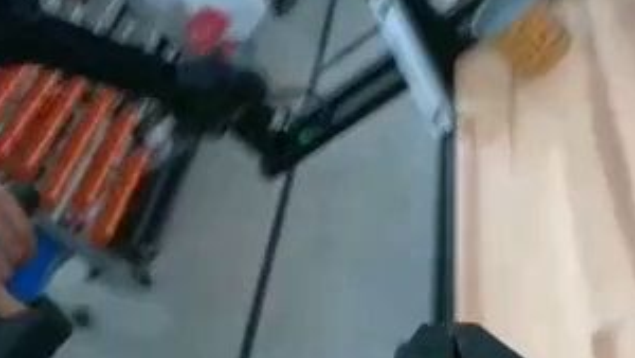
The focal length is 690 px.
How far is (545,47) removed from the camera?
563 millimetres

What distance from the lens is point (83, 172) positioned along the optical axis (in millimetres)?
3647

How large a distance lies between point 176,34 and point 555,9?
412.2 cm

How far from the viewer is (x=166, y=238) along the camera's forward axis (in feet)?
12.12

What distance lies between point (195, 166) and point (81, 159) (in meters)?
0.64

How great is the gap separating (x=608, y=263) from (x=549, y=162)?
12.0cm

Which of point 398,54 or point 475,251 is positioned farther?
point 398,54

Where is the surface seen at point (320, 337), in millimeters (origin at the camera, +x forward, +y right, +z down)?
(2115, 15, 496)

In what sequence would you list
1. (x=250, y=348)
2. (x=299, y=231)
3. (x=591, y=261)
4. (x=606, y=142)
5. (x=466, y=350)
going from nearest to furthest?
(x=466, y=350) → (x=591, y=261) → (x=606, y=142) → (x=250, y=348) → (x=299, y=231)

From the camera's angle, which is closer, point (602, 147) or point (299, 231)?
point (602, 147)

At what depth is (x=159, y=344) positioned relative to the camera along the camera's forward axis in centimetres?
293.8

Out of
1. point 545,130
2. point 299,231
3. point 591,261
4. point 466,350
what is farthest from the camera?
point 299,231

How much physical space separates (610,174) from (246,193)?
2.89 m

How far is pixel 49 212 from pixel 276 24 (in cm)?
191.5

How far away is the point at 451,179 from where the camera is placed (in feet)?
1.91

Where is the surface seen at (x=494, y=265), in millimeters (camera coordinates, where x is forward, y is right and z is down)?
(475, 126, 62)

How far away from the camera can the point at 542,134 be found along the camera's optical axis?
526 mm

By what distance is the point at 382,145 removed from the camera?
102.43 inches

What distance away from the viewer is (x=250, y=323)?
249.7cm

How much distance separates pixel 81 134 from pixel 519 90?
3.46m

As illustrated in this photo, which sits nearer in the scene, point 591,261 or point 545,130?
point 591,261

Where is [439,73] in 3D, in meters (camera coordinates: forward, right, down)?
(0.696, 0.125, -0.106)

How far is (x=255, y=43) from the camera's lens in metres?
4.60
